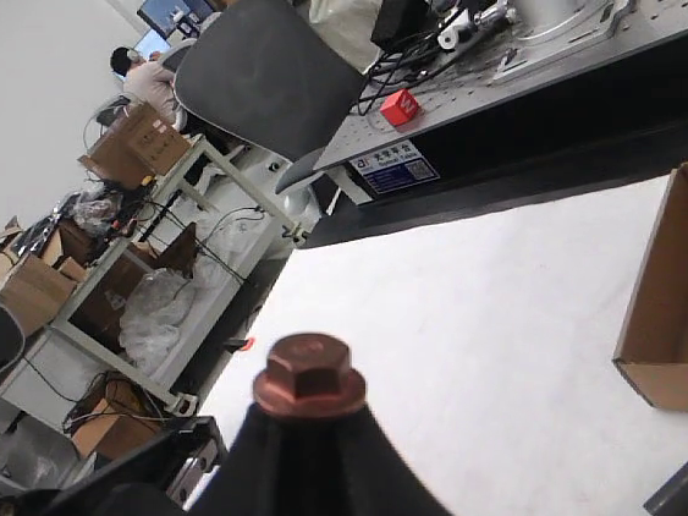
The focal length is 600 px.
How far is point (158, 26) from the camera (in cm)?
311.4
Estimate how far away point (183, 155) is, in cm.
217.0
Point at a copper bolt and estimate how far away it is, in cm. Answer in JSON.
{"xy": [308, 379], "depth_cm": 9.7}
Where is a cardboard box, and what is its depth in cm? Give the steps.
Location: (32, 290)
Opposite edges: (10, 270), (55, 315)
Size in pixels = sqrt((55 - 10)^2 + (315 - 270)^2) = 64 px
Actual size ≈ 17.5 cm
Distance from the camera = focal length * actual size / size in pixels = 600 * 17.5 / 64 = 164.1 cm
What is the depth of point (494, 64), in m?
0.65
